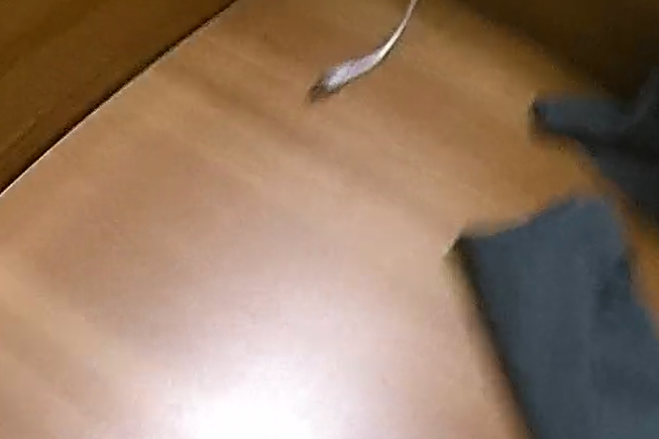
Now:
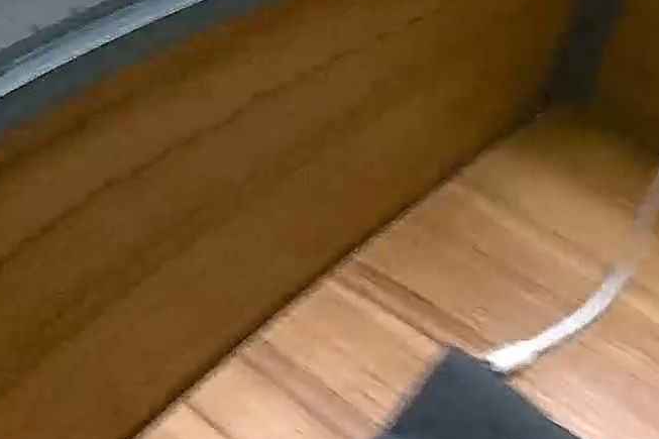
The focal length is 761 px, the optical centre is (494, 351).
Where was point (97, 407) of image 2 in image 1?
[85, 69]
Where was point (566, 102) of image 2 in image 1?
out of view
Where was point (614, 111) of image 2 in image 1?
out of view
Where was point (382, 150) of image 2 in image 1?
out of view
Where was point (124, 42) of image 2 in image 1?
out of view
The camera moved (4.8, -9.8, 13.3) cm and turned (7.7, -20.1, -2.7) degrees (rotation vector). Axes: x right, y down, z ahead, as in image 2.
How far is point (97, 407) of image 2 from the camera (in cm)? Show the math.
Match in image 1: (85, 69)
Lens distortion: too large to triangulate
Depth by eye ≈ 18.8 cm
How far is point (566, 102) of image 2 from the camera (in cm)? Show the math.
Match in image 1: out of view, so can't triangulate
Depth by eye ≈ 37.5 cm
